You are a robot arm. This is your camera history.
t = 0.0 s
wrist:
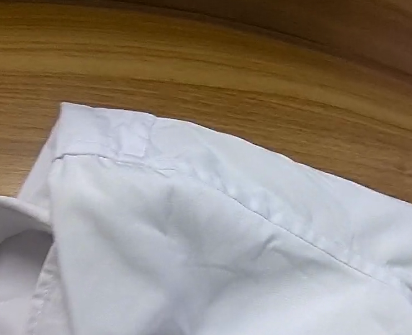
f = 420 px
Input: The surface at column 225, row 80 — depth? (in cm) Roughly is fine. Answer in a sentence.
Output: The distance from the camera to the surface at column 225, row 80 is 30 cm.
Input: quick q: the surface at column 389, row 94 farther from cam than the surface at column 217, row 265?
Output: Yes.
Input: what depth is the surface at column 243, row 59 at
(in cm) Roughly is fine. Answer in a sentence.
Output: The estimated depth of the surface at column 243, row 59 from the camera is 32 cm.
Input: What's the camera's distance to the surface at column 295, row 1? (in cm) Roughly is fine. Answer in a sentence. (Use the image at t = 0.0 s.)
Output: The range from the camera to the surface at column 295, row 1 is 33 cm.
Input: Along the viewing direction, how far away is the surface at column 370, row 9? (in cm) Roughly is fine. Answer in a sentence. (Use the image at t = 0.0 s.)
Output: Looking through the camera, the surface at column 370, row 9 is about 34 cm away.
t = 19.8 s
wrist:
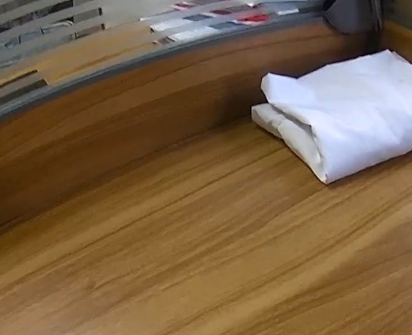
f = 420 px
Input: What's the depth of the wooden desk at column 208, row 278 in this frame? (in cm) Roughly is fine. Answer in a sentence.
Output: From the viewpoint of this photo, the wooden desk at column 208, row 278 is 35 cm away.
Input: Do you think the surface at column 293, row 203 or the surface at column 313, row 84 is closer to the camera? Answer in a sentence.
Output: From the camera's viewpoint, the closer of the surface at column 293, row 203 and the surface at column 313, row 84 is the surface at column 293, row 203.
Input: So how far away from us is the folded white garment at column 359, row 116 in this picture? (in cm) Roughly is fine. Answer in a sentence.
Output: Seen from the camera, the folded white garment at column 359, row 116 lies at a depth of 47 cm.
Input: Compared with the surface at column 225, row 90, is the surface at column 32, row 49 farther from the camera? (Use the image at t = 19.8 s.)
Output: No.
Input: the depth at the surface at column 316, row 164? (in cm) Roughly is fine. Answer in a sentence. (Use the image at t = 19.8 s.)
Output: In camera coordinates, the surface at column 316, row 164 has a depth of 45 cm.
